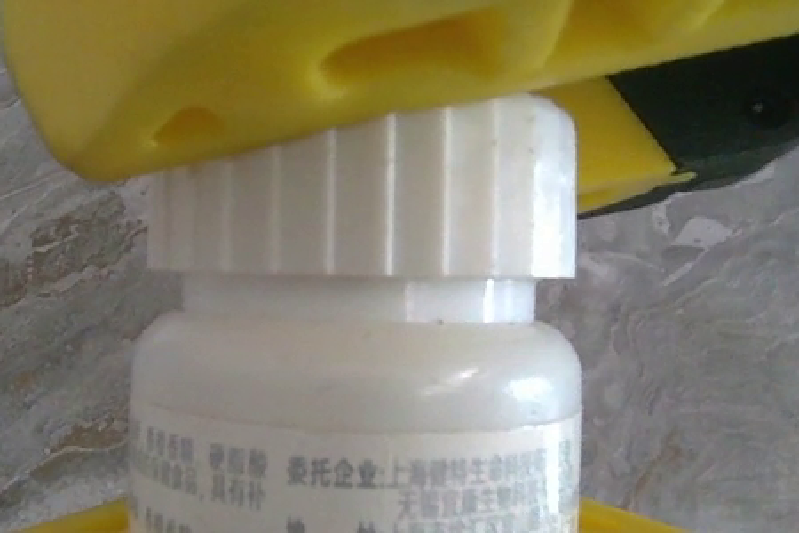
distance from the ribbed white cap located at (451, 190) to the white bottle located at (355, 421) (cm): 2.0
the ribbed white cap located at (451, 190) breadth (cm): 1.2
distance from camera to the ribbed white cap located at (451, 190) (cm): 5.5
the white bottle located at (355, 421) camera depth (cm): 5.3
